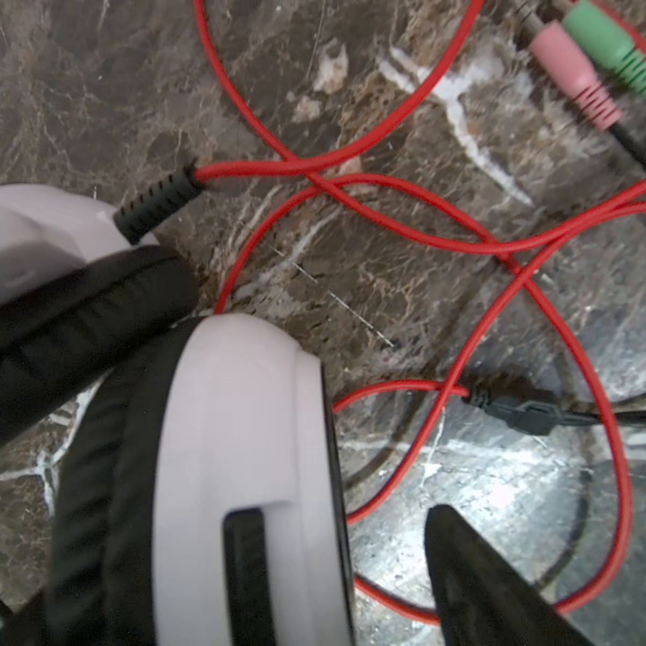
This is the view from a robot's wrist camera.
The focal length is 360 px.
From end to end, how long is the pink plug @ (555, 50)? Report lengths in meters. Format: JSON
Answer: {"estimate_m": 0.035}
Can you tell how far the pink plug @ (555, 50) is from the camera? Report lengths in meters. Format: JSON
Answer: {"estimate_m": 0.113}
